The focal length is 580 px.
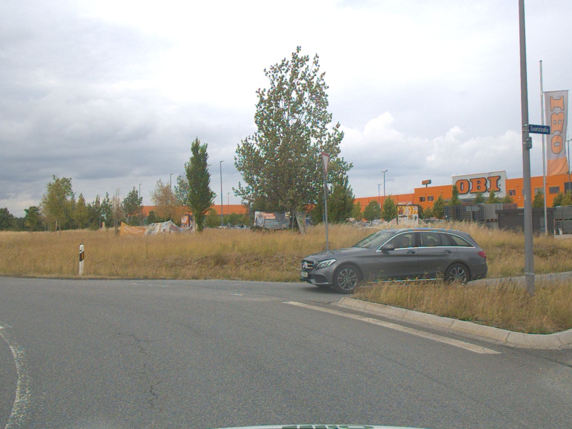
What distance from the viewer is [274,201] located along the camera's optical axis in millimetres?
34892

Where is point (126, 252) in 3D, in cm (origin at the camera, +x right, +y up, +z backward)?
(-614, -141, -2231)

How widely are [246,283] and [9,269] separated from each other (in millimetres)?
11453

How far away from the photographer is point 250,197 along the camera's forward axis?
3473cm

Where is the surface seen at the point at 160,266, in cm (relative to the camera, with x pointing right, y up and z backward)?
(-455, -181, -2110)

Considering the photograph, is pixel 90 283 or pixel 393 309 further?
pixel 90 283

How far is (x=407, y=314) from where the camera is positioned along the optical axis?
923cm

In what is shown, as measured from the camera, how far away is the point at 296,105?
32.7 m

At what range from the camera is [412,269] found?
44.2 ft

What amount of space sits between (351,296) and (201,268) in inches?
281

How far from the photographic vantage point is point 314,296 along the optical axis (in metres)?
12.6

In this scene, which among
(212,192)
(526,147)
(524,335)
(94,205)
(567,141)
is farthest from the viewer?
(94,205)

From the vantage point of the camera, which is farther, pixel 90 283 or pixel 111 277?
pixel 111 277

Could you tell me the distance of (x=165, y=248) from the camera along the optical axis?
22136 mm

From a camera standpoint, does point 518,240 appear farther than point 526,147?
Yes

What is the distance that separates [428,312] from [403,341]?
1818 millimetres

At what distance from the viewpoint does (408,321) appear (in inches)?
348

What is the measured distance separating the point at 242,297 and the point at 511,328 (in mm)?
5896

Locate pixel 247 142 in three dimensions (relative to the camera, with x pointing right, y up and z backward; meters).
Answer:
(-2.35, 4.17, -34.84)

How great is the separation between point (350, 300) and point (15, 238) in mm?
33074

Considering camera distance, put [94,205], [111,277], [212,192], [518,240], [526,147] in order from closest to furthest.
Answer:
[526,147]
[111,277]
[518,240]
[212,192]
[94,205]

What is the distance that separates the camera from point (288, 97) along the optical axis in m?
32.9

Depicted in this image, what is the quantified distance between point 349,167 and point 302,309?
25095 millimetres
